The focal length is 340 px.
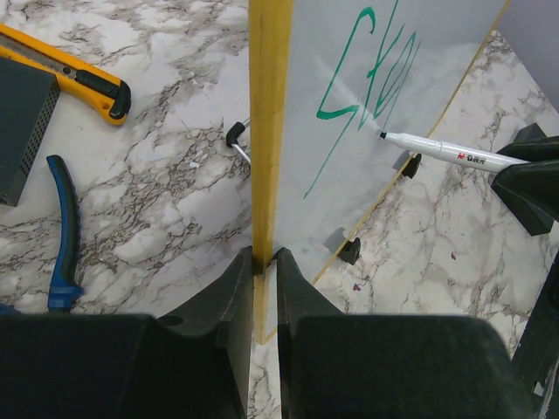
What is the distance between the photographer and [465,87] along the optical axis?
524mm

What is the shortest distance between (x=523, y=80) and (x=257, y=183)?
0.722 metres

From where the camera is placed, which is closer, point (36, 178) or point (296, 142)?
point (296, 142)

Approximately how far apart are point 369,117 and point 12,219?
9.81 inches

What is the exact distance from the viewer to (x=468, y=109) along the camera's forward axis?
51.3 centimetres

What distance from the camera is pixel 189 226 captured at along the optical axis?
0.946 feet

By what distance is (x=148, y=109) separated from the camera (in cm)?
30.1

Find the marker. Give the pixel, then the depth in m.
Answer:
(445,150), 0.179 m

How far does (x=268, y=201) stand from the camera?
99 millimetres

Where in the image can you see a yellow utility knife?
(75, 75)

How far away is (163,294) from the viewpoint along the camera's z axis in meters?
0.265

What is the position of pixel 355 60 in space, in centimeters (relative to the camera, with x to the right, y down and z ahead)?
(2.0, -4.2, 9.3)

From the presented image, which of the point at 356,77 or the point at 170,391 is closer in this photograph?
the point at 170,391

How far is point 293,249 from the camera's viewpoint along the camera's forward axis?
0.521 feet

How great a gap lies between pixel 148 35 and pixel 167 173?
141mm

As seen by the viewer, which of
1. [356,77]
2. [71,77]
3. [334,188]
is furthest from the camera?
[71,77]

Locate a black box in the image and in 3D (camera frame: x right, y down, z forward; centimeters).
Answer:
(22, 122), at (-18.3, -6.4, 23.8)

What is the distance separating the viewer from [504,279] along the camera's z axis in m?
0.441

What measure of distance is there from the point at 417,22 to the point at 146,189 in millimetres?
232

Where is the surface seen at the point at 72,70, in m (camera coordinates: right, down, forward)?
(-0.167, -0.114, 0.269)
